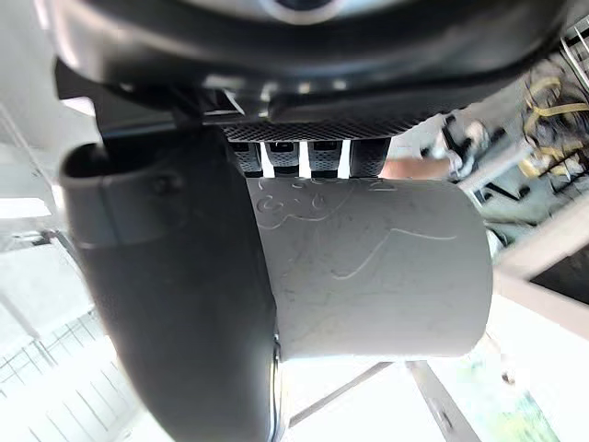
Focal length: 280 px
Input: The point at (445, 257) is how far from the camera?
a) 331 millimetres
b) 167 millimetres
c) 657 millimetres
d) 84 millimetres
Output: d
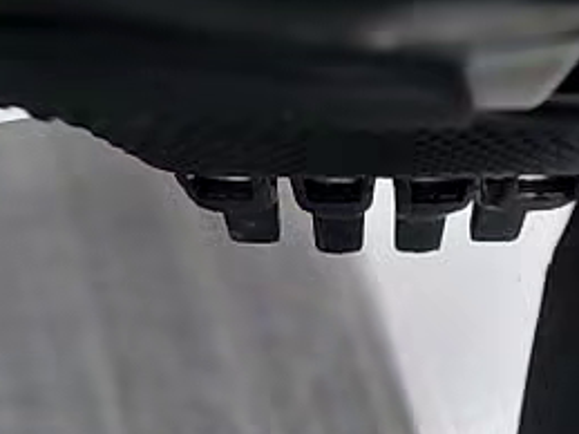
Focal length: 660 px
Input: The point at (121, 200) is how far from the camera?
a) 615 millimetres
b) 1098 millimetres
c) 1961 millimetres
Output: a
